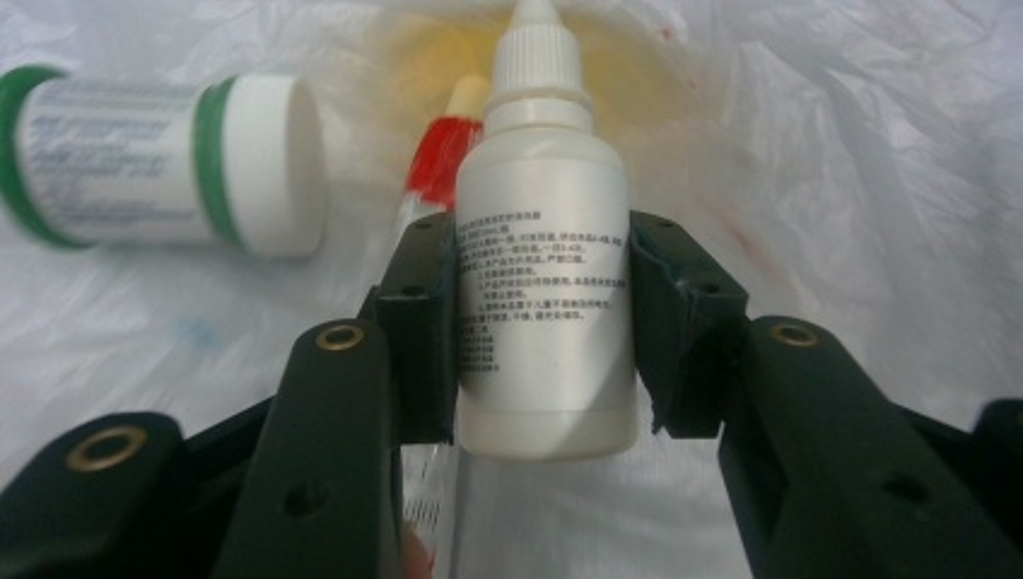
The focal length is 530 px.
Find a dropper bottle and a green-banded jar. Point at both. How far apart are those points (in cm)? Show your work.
Dropper bottle: pixel (548, 276), depth ≈ 8.5 cm
Green-banded jar: pixel (162, 162), depth ≈ 10.3 cm
Offset across the image ≈ 7.9 cm
Depth offset = 10.3 − 8.5 = 1.8 cm
Straight-line distance = √(offset across the image² + depth offset²) = √(7.9² + 1.8²) = 8.1 cm
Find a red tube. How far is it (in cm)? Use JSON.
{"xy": [440, 158], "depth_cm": 13.2}
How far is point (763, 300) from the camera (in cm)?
14.9
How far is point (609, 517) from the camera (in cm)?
11.9
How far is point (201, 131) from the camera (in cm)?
10.4
